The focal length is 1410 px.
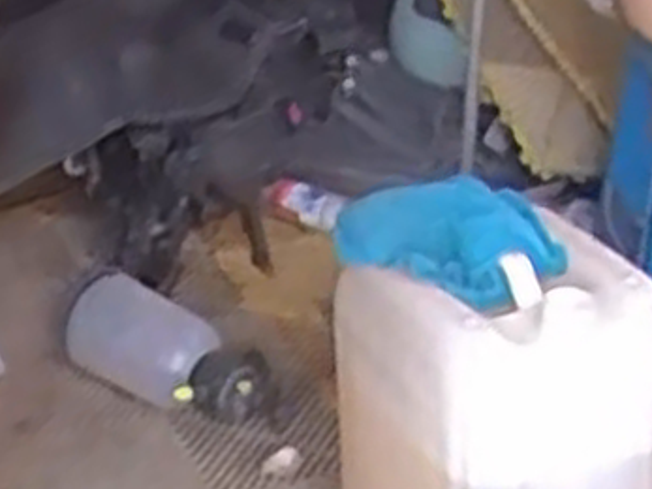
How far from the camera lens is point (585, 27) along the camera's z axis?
88.57 inches

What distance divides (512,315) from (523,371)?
0.053 metres

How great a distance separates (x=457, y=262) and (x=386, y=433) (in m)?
0.167

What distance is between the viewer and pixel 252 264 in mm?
2113

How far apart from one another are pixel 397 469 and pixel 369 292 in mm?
164

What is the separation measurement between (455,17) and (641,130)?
0.510 m

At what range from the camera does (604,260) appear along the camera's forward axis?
126.2cm

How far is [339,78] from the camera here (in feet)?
7.809

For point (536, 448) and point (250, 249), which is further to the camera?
point (250, 249)

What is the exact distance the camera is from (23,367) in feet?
6.232

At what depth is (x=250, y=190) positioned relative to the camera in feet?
7.215

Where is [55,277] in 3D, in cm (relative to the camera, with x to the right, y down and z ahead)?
(-43.6, 5.3, 225.4)

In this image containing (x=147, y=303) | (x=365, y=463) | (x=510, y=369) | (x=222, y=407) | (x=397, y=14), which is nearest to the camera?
(x=510, y=369)

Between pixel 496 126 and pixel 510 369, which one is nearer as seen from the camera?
pixel 510 369

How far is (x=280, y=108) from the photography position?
2.221 m

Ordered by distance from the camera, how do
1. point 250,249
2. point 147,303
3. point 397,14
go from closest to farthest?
point 147,303
point 250,249
point 397,14

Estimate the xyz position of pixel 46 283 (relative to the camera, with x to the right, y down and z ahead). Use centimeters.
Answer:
(-44.5, 6.1, 222.4)

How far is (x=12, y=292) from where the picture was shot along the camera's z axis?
2212 millimetres

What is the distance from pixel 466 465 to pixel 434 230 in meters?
0.219

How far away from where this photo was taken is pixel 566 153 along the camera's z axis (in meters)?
2.271

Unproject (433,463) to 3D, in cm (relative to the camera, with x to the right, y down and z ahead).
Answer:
(9.0, 18.5, 120.3)

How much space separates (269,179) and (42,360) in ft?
1.696
